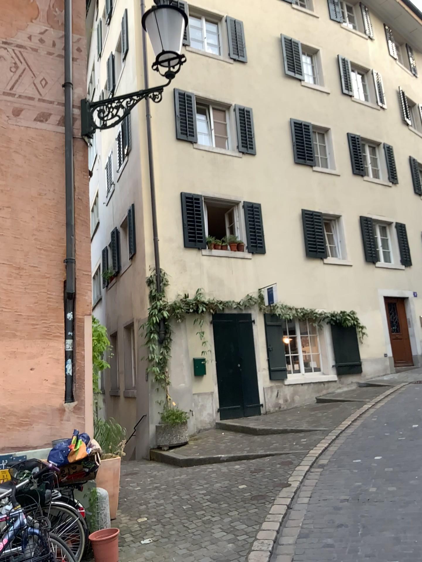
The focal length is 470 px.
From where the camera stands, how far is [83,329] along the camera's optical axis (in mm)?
4484

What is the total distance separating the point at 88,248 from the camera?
4.71 metres

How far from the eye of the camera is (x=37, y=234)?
4.49 meters

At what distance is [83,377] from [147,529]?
156cm

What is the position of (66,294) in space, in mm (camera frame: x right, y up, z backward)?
(-1405, -142, -4547)

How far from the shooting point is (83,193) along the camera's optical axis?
4.80 m

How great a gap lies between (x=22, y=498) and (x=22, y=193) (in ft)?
8.83

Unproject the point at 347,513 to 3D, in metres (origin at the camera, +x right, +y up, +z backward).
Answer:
(1.24, -2.14, -4.31)

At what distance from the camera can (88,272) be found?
15.2 ft

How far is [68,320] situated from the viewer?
14.8 ft

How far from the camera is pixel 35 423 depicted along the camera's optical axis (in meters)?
4.17

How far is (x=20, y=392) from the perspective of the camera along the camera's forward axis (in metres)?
4.15

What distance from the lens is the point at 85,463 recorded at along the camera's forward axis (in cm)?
394

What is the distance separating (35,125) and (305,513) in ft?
15.2

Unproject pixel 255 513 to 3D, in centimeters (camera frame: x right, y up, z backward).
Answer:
(41, -225, -452)
